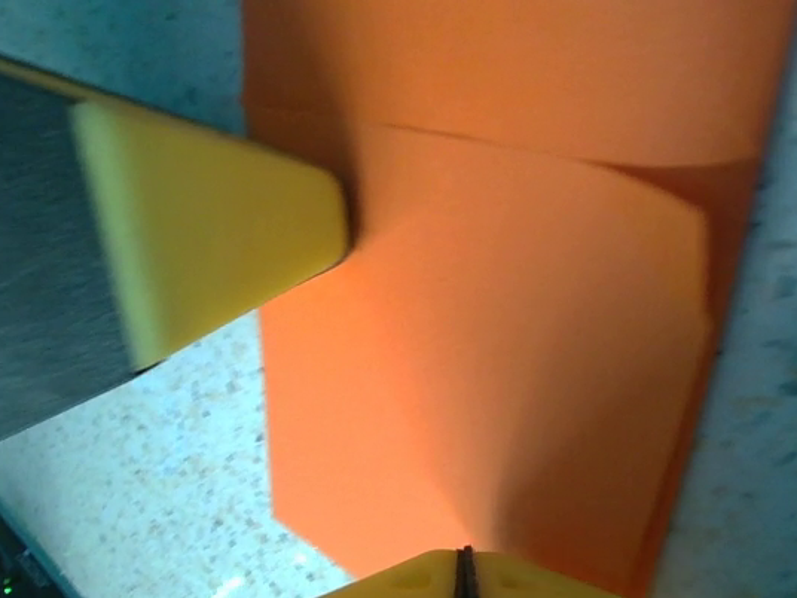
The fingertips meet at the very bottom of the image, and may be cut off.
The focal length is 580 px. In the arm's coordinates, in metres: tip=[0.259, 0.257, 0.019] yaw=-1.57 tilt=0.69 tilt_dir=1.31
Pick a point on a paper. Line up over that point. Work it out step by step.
Paper: at (530, 342)
Spot straight below the gripper: (504, 547)
Gap right in the image ~ 0.005 m
Gap up in the image ~ 0.038 m
Image right, in the arm's axes = (cos(yaw), sin(yaw)) = (cos(-1.57), sin(-1.57)) = (0.001, -1.000)
Image up, in the arm's axes = (-sin(yaw), cos(yaw)) = (1.000, 0.001)
Move = gap right * image right + gap up * image up = 0.005 * (0.001, -1.000) + 0.038 * (1.000, 0.001) = (0.038, -0.005) m
Target = tip + move = (0.259, 0.257) + (0.038, -0.005) = (0.297, 0.252) m
Length of the move = sqrt(0.038**2 + (-0.005)**2) = 0.038 m
Lined up before moving (within 0.02 m)? 0.038 >= 0.02, so no
